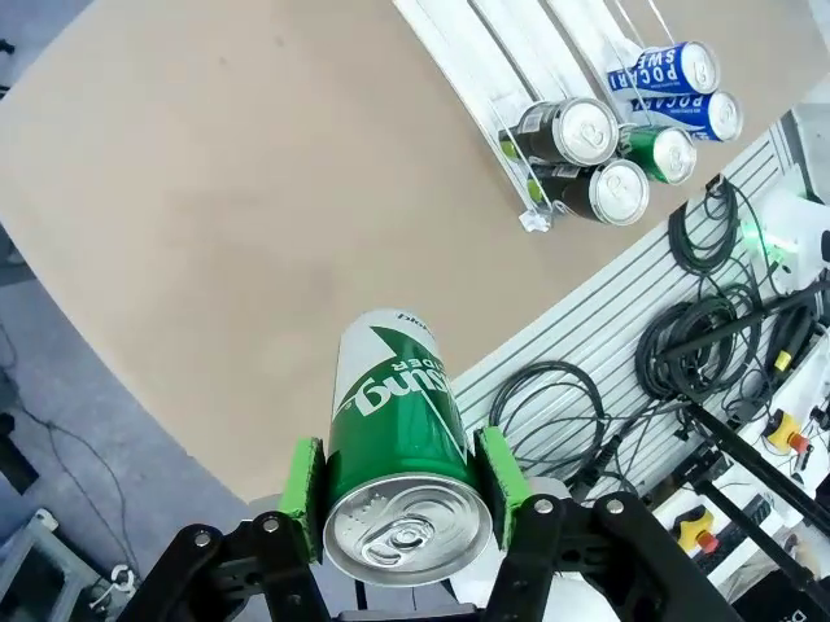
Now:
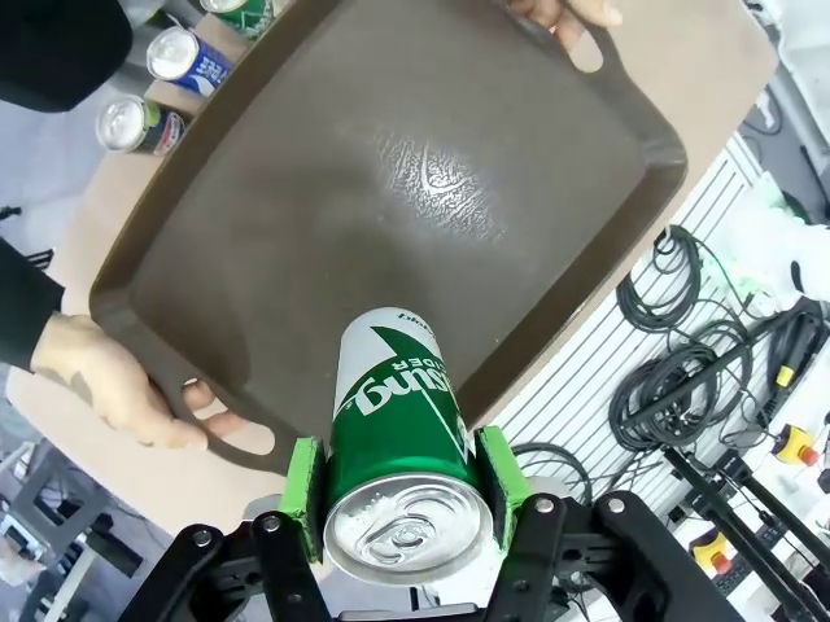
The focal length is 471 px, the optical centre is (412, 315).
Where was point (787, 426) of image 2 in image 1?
[779, 411]
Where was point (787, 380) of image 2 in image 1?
[785, 365]
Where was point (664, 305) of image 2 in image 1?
[704, 249]
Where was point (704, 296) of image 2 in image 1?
[735, 255]
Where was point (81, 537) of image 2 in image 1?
out of view
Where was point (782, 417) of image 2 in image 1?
[777, 401]
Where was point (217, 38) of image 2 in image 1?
out of view
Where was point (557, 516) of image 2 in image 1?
on the gripper
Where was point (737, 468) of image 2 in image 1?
[732, 442]
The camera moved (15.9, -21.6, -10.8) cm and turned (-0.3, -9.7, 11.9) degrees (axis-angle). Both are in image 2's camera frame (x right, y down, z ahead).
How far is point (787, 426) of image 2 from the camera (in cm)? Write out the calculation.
Same point in image 1: (779, 411)
Lens distortion: too large to triangulate
Estimated depth ≈ 76.0 cm
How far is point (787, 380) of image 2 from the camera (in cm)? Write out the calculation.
Same point in image 1: (785, 365)
Lens distortion: too large to triangulate
Estimated depth ≈ 75.7 cm
